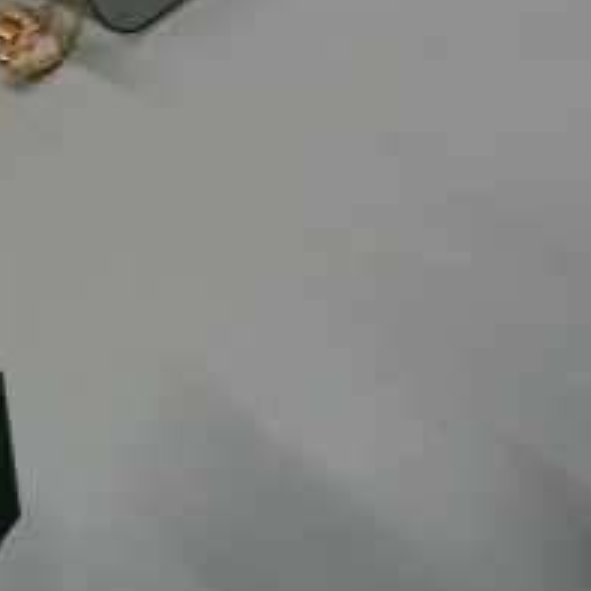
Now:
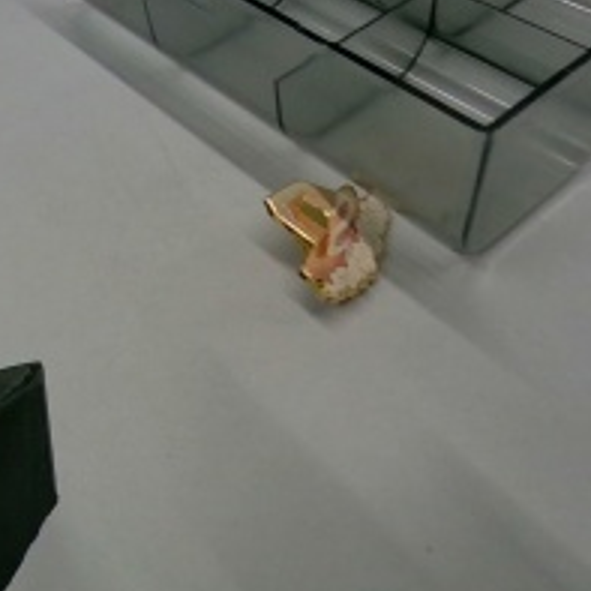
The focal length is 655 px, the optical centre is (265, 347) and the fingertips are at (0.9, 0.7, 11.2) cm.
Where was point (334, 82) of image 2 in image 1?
out of view
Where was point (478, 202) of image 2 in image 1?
out of view
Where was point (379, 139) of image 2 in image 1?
out of view
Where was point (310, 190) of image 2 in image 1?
[12, 8]
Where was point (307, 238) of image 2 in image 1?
[2, 35]
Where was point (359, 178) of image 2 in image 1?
out of view
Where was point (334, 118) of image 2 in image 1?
out of view
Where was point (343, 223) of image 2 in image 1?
[35, 26]
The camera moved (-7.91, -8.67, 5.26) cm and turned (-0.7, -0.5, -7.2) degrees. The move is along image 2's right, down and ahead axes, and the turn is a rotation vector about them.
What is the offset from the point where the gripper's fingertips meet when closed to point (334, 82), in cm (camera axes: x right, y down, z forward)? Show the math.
Match in image 1: out of view, so can't triangulate
Depth by eye ≈ 14.4 cm
Right of the camera = (x − centre x) × depth / focal length = (334 − 265) × 14.4 / 655 = 1.5 cm
Down from the camera = (y − centre y) × depth / focal length = (82 − 347) × 14.4 / 655 = -5.8 cm
Offset = (right, down, depth) − fingertips = (1.5, -5.8, 14.4) − (0.9, 0.7, 11.2) = (0.6, -6.5, 3.2) cm
Would closing now pinch that exact spot? no
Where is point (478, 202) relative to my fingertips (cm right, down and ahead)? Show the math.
Match in image 1: out of view, so can't triangulate
Depth by eye ≈ 13.7 cm
Right of the camera = (x − centre x) × depth / focal length = (478 − 265) × 13.7 / 655 = 4.5 cm
Down from the camera = (y − centre y) × depth / focal length = (202 − 347) × 13.7 / 655 = -3.0 cm
Offset = (right, down, depth) − fingertips = (4.5, -3.0, 13.7) − (0.9, 0.7, 11.2) = (3.6, -3.7, 2.5) cm
Would closing now pinch that exact spot? no
